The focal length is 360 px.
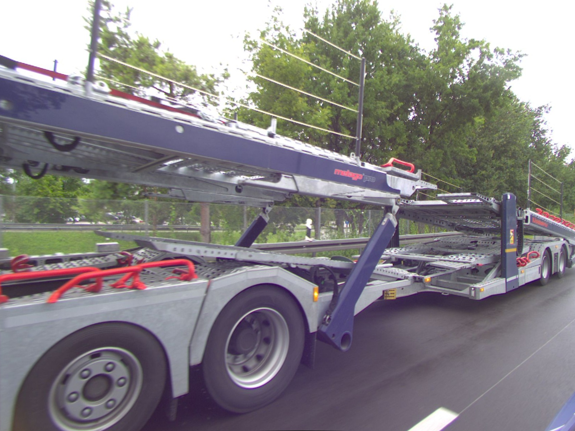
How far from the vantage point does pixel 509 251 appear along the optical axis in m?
6.01

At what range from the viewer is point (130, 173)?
4431 mm

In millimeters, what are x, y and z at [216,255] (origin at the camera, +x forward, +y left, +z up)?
(5306, 1034, -565)

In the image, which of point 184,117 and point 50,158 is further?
point 50,158

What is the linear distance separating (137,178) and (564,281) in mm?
8861

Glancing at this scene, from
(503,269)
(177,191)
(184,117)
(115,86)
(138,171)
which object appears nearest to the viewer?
(115,86)

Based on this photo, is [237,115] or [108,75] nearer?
[108,75]

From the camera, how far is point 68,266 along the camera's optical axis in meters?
3.75

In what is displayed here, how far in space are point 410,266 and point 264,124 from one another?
621cm

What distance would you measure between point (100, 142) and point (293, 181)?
142 cm

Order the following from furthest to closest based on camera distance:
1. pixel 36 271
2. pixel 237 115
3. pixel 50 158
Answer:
pixel 50 158 > pixel 36 271 > pixel 237 115

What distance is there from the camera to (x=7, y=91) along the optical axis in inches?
71.6

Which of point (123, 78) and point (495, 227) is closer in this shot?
point (123, 78)

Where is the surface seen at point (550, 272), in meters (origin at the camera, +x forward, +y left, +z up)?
(7.67, -5.83, -1.20)

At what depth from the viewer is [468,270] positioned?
22.3 ft

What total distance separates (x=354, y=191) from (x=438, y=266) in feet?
12.6

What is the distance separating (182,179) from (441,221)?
6841mm

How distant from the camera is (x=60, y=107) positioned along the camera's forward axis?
1934 mm

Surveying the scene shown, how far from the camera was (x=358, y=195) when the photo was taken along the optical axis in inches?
137

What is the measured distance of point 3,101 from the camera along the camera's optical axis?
1.80 m

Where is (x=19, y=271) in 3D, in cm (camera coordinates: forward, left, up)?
(329, 238, -48)

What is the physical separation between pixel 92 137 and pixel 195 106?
65 cm

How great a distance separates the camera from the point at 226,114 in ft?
8.49
